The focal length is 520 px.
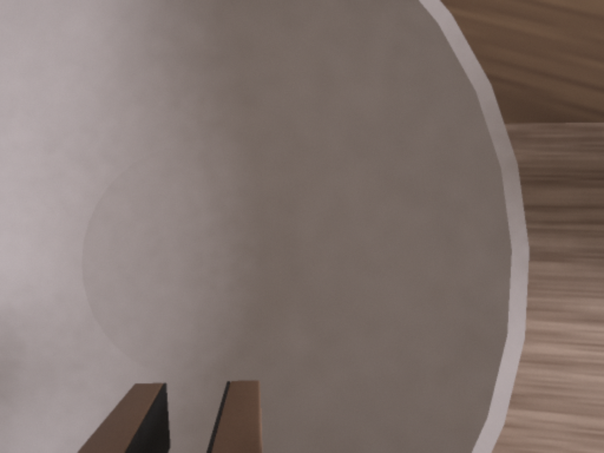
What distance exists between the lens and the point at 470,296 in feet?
0.38

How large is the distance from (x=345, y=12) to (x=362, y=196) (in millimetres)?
49

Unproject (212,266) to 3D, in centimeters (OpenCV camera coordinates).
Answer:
(-2.8, 1.3, 16.5)

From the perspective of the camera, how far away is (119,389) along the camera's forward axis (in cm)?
16.7

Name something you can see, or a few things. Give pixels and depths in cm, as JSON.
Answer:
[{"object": "bowl", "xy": [256, 223], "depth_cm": 16.3}]

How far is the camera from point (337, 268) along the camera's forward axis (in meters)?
0.15

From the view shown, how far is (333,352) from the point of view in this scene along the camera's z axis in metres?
0.15

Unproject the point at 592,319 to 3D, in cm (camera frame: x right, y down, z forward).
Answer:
(8.1, 2.6, 14.5)

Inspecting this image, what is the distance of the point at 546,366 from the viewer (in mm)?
147

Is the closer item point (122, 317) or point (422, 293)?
point (422, 293)

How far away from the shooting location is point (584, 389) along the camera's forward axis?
5.69 inches

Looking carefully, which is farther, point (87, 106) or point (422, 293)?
point (87, 106)

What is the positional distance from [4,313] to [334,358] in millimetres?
108

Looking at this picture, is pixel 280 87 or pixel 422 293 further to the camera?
pixel 280 87

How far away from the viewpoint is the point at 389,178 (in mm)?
140

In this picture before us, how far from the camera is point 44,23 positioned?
0.506ft

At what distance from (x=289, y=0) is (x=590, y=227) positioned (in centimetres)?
10.4

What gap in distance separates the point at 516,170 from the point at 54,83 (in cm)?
14.1
